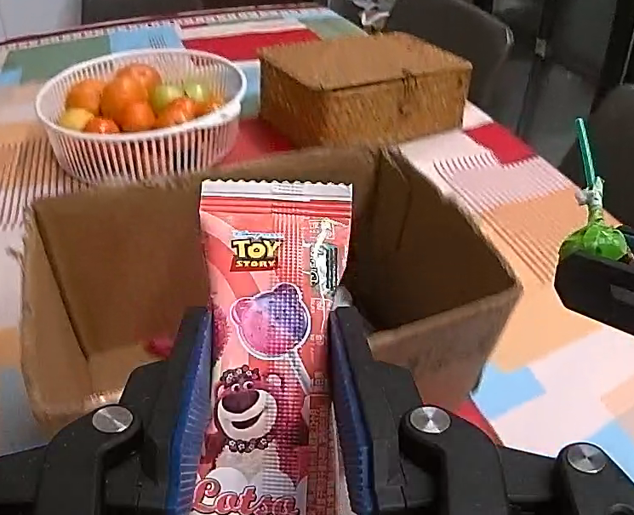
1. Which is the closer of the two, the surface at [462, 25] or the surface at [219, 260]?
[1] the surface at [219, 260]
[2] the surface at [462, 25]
1
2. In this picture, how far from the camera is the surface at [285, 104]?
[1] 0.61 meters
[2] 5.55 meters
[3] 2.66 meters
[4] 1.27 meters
1
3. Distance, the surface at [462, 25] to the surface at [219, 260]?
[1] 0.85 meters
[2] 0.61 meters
1
